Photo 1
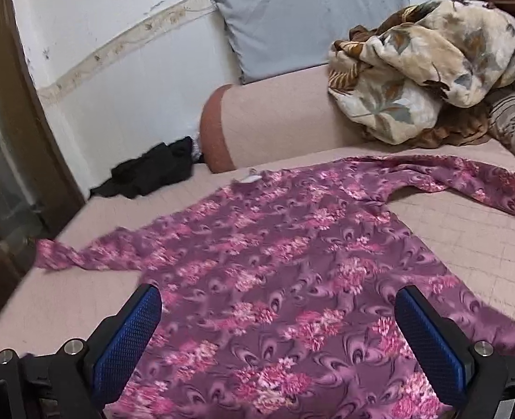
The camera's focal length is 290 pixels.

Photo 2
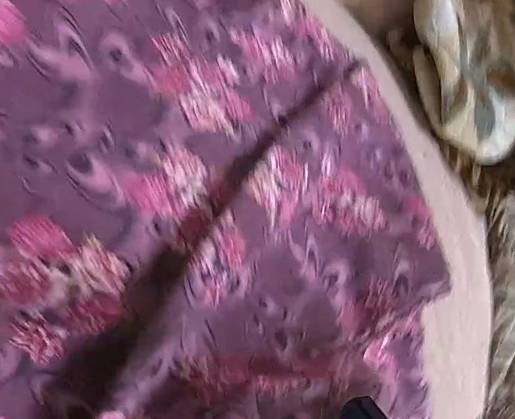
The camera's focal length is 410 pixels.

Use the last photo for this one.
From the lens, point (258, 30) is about 11.2in away.
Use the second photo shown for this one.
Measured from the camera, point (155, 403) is 6.5in away.
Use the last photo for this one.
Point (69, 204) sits 6.5in from the camera.
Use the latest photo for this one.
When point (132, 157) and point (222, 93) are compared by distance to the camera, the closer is point (132, 157).
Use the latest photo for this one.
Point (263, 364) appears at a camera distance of 8.4in.
